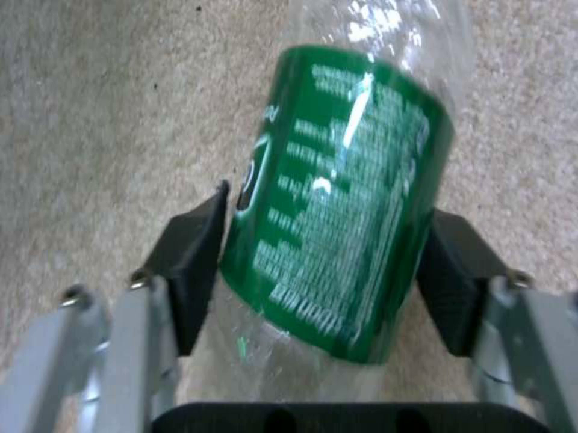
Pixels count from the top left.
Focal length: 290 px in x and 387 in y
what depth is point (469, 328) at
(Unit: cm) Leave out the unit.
8.1
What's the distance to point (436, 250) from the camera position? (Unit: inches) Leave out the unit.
3.6
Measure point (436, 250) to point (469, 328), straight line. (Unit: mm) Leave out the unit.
19
